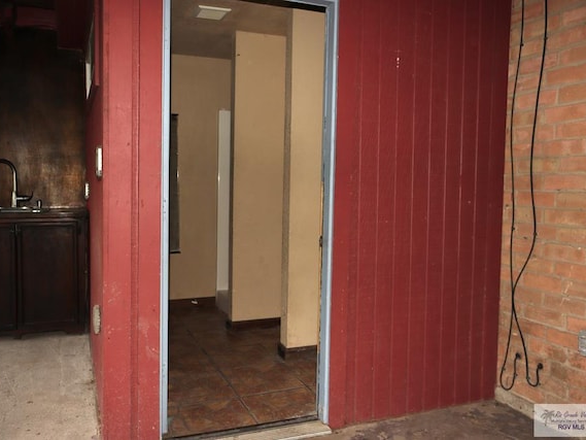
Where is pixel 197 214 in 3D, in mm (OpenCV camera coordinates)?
(-1042, -56, 5728)

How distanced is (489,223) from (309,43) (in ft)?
5.98

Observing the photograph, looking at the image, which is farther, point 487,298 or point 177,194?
point 177,194

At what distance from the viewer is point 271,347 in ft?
14.0

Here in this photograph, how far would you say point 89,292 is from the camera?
171 inches

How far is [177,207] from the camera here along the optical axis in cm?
565

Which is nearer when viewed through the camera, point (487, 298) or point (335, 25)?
point (335, 25)

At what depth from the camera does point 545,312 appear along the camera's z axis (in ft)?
9.61

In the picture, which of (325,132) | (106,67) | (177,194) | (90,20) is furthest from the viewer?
(177,194)

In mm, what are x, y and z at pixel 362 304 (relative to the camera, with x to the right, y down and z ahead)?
(370, 453, 2847)

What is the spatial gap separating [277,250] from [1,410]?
2.54m

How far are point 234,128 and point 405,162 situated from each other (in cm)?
209

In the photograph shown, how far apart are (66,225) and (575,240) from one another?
3.68 m

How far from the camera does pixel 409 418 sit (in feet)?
9.66

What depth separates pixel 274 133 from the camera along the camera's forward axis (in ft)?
15.6

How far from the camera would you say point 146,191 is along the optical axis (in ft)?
7.92

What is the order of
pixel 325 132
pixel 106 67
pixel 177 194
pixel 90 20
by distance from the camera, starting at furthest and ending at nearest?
pixel 177 194, pixel 90 20, pixel 325 132, pixel 106 67

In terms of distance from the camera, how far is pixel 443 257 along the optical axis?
3.03 meters

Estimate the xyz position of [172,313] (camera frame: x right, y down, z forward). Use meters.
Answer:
(-1.22, 0.95, 5.34)

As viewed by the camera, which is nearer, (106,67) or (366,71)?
(106,67)

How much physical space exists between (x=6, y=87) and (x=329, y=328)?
3680 mm

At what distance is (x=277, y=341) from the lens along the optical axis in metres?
4.41

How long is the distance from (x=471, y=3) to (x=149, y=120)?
1.91 meters
